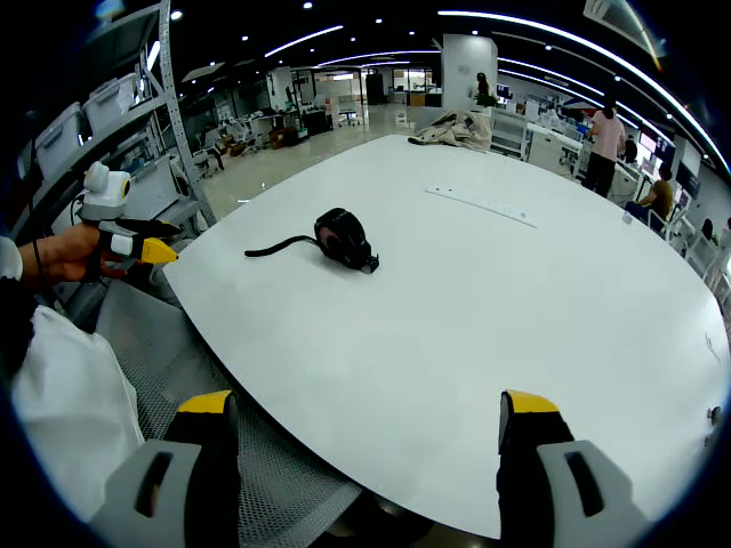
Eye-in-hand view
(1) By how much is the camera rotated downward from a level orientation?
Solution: 44°
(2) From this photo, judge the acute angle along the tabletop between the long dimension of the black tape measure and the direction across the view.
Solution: 8°
